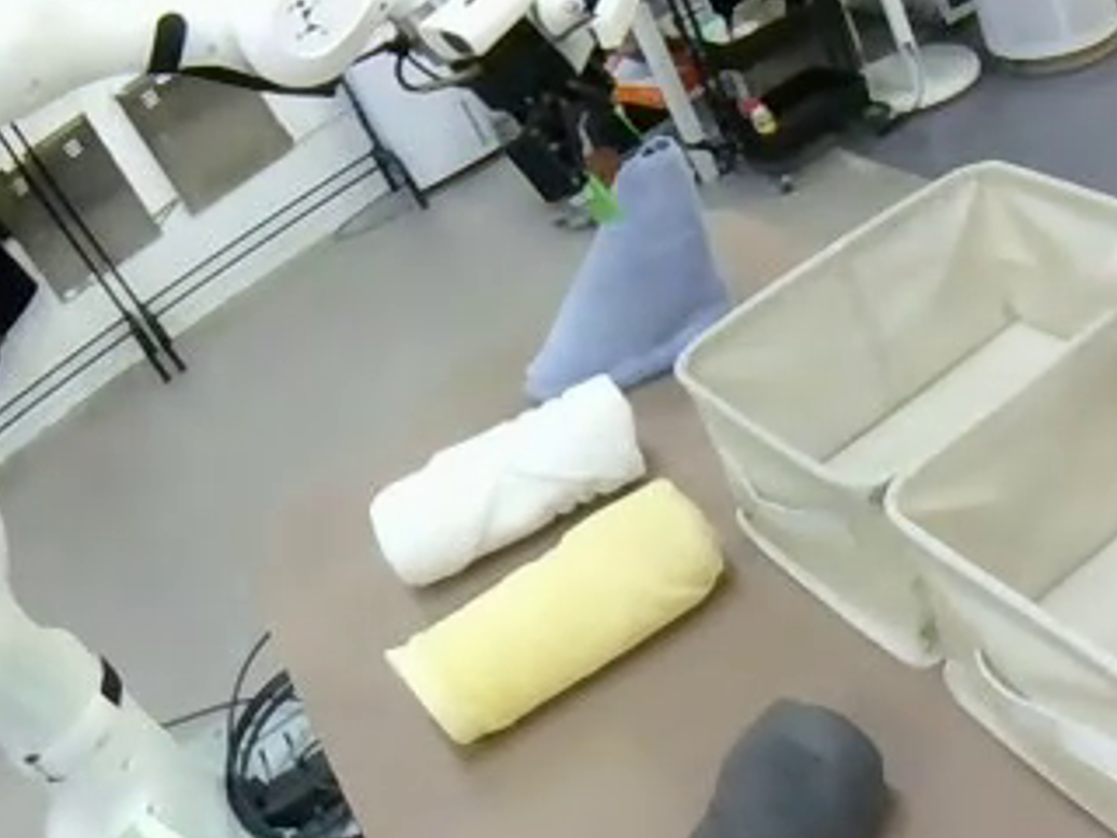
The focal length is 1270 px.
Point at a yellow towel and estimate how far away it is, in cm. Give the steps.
Pixel: (637, 563)
Edge pixels: (425, 704), (706, 521)
Apparent span = sqrt((706 - 425)^2 + (704 - 521)^2) = 335 px
True span: about 21.2 cm
Depth = focal length * true span / apparent span = 1270 * 21.2 / 335 = 80.4 cm
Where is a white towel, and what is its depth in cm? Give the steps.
Pixel: (521, 476)
Edge pixels: (380, 547), (629, 420)
Apparent span = sqrt((629 - 380)^2 + (547 - 420)^2) = 280 px
True span: about 20.9 cm
Depth = focal length * true span / apparent span = 1270 * 20.9 / 280 = 94.8 cm
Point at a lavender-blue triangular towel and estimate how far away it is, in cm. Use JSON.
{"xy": [644, 295], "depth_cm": 101.2}
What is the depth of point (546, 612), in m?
0.794
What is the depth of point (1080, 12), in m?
3.018
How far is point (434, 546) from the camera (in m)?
0.940
